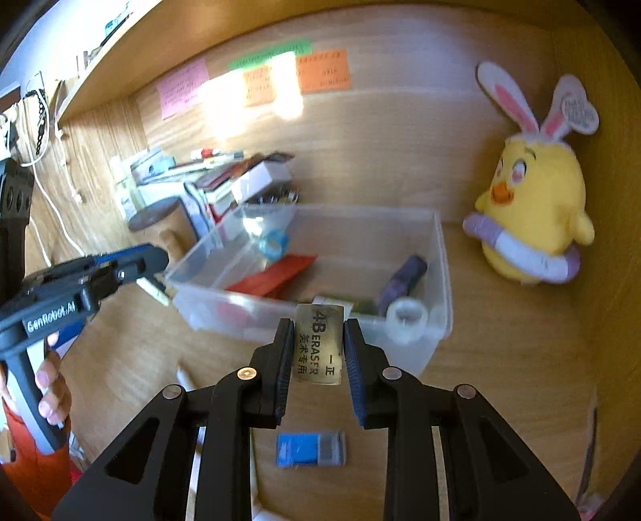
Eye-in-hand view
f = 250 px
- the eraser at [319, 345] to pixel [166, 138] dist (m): 0.542
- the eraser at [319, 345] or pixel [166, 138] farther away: pixel [166, 138]
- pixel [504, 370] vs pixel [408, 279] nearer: pixel [504, 370]
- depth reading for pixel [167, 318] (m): 0.283
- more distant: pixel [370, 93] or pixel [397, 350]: pixel [370, 93]
